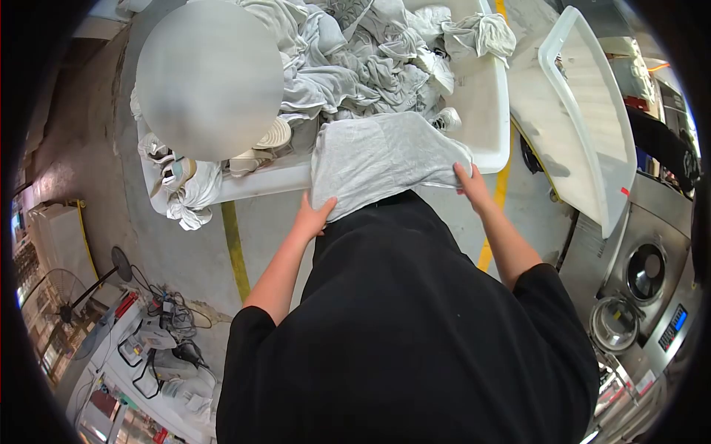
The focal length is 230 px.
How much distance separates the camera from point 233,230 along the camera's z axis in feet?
4.794

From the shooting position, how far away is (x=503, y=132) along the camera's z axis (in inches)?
24.02

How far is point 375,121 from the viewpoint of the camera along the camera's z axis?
575mm

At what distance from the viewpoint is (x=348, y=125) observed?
0.526 m

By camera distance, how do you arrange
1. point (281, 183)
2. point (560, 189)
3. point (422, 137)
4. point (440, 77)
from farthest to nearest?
point (560, 189) → point (440, 77) → point (281, 183) → point (422, 137)

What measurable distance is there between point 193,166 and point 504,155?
0.978 metres

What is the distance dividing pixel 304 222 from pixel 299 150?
547mm

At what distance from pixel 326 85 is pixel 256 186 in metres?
0.393

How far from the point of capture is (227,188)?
61.4cm

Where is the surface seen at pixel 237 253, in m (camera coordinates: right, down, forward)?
(-0.951, 0.171, 1.554)

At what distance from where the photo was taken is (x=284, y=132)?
58.9 cm

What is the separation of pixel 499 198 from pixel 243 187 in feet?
5.245

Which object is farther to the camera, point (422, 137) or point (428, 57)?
point (428, 57)

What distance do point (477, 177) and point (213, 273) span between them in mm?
1885

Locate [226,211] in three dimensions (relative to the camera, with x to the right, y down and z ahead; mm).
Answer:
(-961, -140, 1399)

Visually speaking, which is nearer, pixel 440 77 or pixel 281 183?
pixel 281 183

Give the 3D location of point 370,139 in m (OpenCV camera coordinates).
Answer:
(0.022, -0.237, 0.558)

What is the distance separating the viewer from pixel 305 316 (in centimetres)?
30.8

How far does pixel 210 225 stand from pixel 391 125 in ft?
4.887

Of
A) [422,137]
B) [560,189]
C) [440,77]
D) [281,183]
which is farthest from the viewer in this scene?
[560,189]

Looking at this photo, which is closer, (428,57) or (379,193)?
(379,193)

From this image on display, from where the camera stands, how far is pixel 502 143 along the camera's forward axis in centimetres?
62.5

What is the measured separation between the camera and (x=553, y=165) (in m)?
1.128
